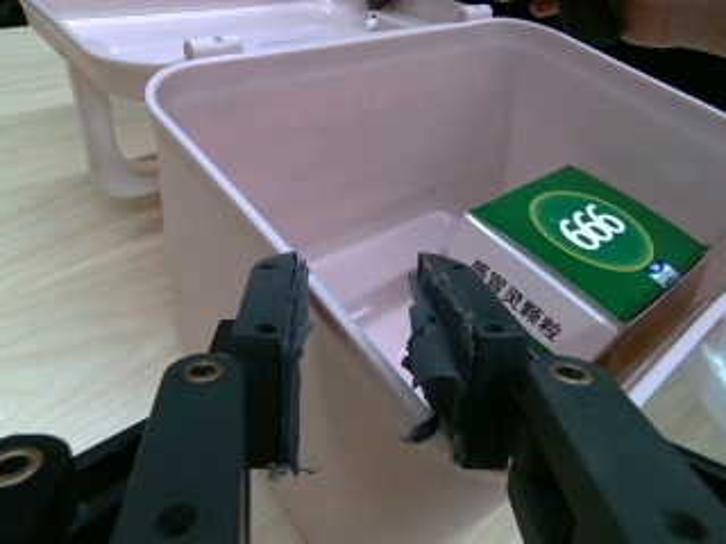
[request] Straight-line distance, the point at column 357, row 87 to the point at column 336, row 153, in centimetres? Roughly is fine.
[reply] Approximately 3 centimetres.
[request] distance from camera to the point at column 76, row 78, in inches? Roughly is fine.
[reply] Somewhere near 8 inches.
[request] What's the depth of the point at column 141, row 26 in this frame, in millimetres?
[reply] I'd estimate 272 millimetres.
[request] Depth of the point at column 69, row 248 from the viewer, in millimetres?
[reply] Its depth is about 255 millimetres.
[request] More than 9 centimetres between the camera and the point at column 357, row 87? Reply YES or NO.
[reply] YES
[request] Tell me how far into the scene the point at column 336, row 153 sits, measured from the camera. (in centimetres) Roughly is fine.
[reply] The point at column 336, row 153 sits about 24 centimetres away.
